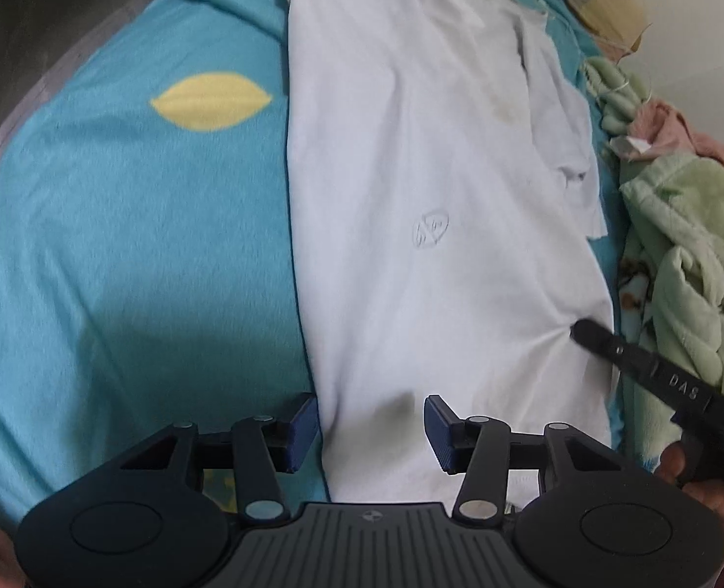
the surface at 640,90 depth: 539 mm.
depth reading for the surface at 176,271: 144 mm.
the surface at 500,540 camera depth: 48 mm.
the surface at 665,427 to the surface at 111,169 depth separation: 187 mm.
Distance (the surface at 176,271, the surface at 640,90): 921 mm.
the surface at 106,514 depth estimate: 46 mm.
